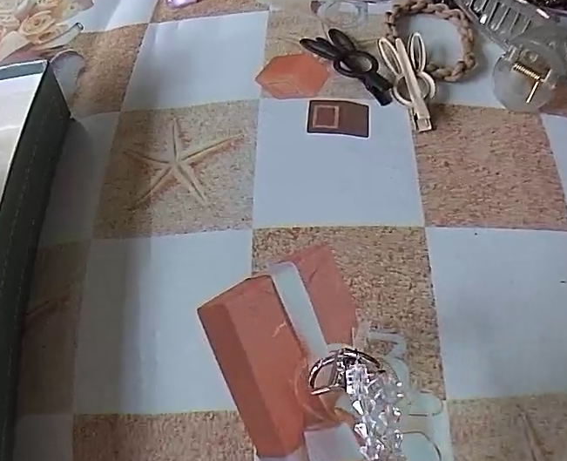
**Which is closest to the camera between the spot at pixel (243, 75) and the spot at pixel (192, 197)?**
The spot at pixel (192, 197) is closest.

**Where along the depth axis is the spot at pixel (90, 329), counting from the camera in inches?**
I'd say 7.2 inches.

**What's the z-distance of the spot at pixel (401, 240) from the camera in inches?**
7.7 inches or so.

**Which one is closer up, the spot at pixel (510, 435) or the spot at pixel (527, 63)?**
the spot at pixel (510, 435)

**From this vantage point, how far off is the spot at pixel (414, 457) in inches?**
Estimated at 6.1 inches.

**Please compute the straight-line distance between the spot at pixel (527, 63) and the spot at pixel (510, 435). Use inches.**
About 6.4 inches.

